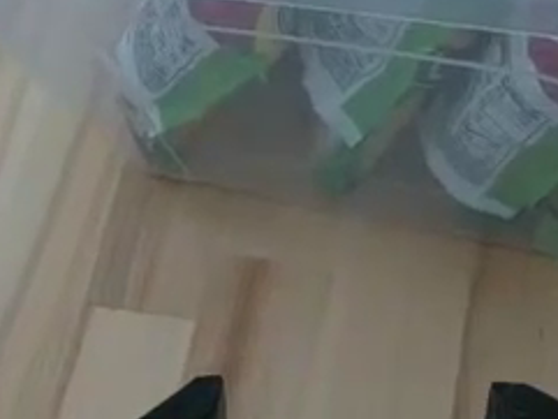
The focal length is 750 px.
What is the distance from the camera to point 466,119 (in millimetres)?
191

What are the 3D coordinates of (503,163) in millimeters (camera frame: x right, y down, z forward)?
(60, -12, 202)

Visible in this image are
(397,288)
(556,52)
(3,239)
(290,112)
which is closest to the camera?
(556,52)

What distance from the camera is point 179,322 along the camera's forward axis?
0.26 meters

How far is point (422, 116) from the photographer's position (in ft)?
0.65

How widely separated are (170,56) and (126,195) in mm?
96

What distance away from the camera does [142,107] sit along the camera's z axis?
0.24 meters

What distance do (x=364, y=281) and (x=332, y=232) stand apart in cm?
2.2

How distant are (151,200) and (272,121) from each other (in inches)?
3.15

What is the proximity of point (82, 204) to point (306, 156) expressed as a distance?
0.330 feet

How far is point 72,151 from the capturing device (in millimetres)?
306

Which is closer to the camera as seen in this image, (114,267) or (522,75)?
(522,75)

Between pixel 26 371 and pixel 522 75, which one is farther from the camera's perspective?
pixel 26 371

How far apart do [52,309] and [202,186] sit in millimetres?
72

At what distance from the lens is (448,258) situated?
25.1 cm

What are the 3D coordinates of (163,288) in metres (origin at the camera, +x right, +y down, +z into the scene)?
(-0.041, 0.029, 0.269)

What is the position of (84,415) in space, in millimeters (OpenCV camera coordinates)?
(-67, 71, 254)

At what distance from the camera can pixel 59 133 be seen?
0.31 meters

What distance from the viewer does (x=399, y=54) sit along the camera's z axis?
0.18m

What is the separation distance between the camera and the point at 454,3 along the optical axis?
118 millimetres

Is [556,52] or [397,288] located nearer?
[556,52]

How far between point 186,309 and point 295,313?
39mm

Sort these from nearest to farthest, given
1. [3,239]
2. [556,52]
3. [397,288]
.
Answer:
[556,52] → [397,288] → [3,239]
